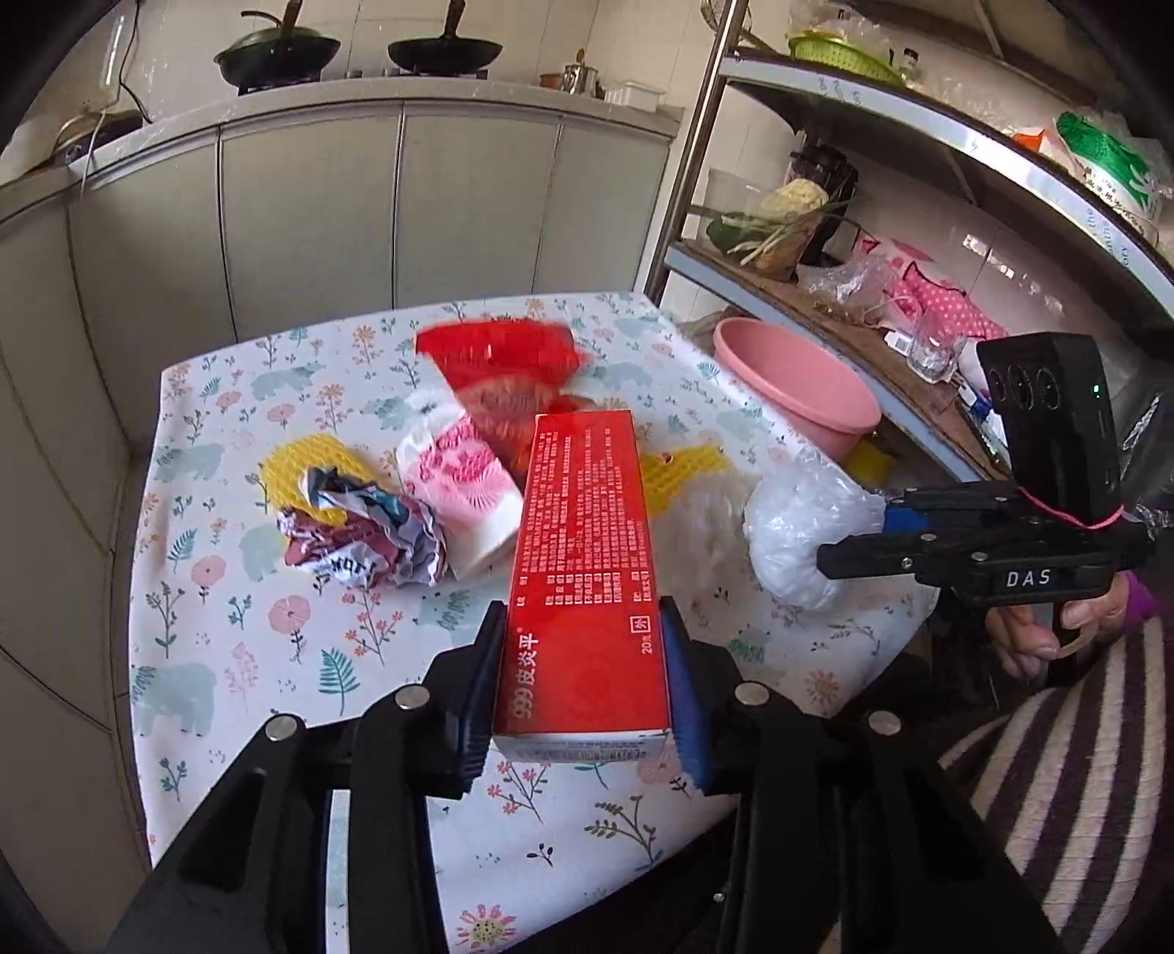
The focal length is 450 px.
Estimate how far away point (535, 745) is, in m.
0.095
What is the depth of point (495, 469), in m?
0.225
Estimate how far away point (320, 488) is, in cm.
16.0
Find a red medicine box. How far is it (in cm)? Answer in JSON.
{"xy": [580, 690], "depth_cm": 9.9}
